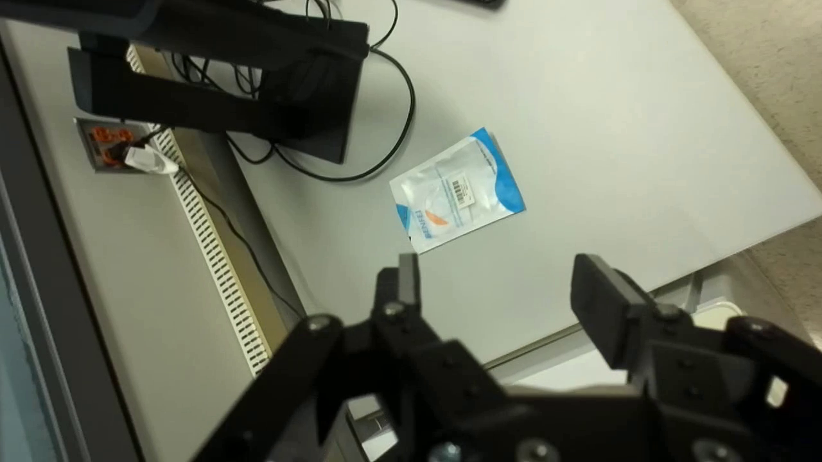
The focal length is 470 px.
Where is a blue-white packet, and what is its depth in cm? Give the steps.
Pixel: (454, 193)
Edge pixels: (436, 154), (471, 230)
Size in the image = sqrt((471 - 436)**2 + (230 - 154)**2) = 84 px
Actual size ~ 13.8 cm
Depth = focal length * actual size / size in the image = 470 * 13.8 / 84 = 77.2 cm
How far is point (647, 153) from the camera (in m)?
0.609
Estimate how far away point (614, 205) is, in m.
0.631
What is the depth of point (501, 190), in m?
0.717
